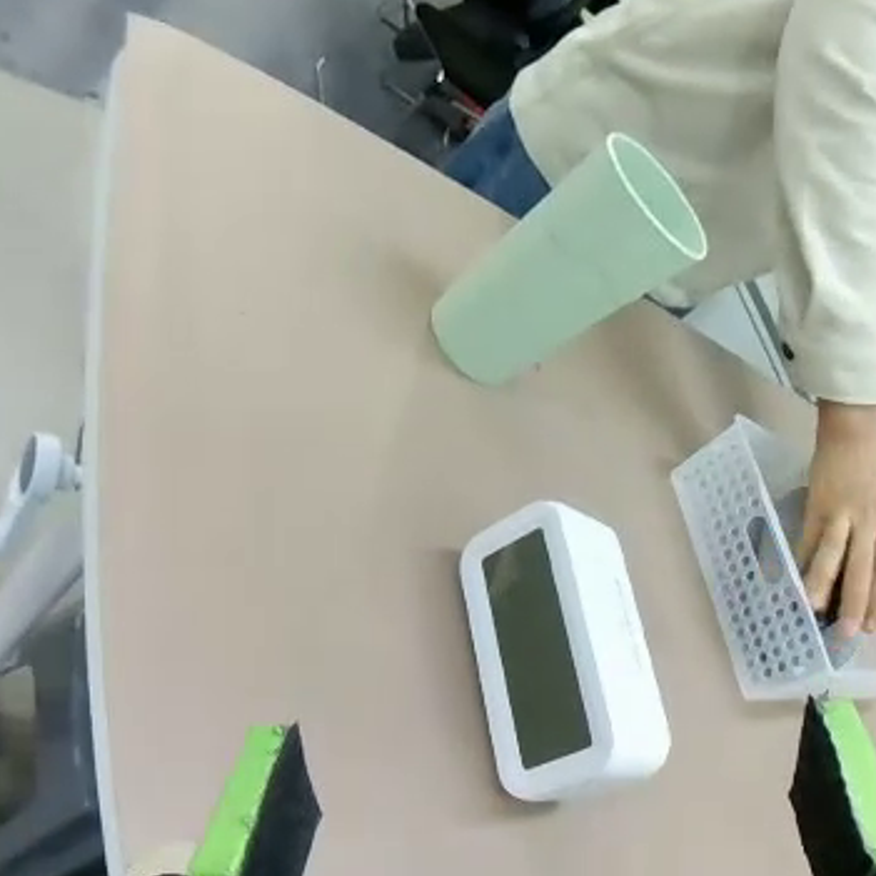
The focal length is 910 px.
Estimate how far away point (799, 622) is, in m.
0.59
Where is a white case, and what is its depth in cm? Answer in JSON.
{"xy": [630, 739], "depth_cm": 37.9}
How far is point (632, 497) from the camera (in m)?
0.64
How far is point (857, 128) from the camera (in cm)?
57.9
